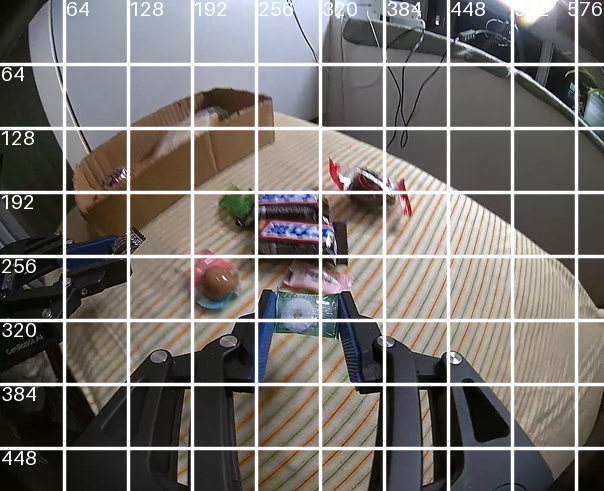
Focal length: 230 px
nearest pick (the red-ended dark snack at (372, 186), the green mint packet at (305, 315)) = the green mint packet
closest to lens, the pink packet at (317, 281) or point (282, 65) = the pink packet at (317, 281)
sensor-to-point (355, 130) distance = 63 centimeters
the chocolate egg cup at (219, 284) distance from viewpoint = 16 centimeters
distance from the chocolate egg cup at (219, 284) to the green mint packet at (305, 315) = 8 centimeters
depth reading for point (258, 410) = 12 centimeters
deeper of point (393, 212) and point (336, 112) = point (336, 112)
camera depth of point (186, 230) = 21 centimeters
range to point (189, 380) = 6 centimeters
